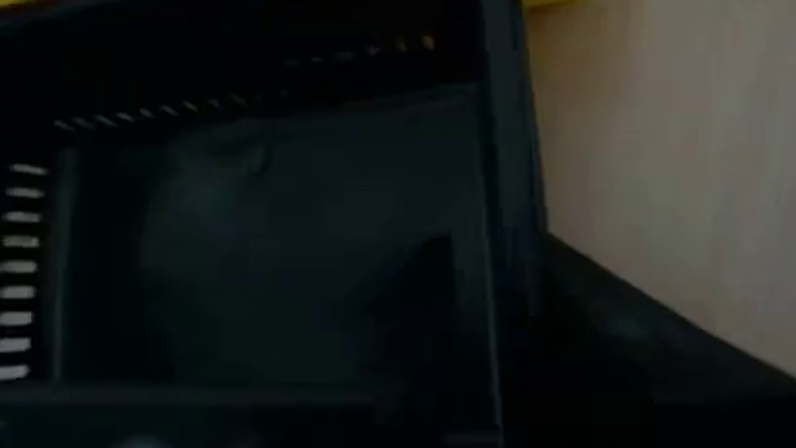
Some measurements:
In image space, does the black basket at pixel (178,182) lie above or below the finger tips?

Above.

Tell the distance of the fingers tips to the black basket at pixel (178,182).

10.0 cm.

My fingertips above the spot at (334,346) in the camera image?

Yes.

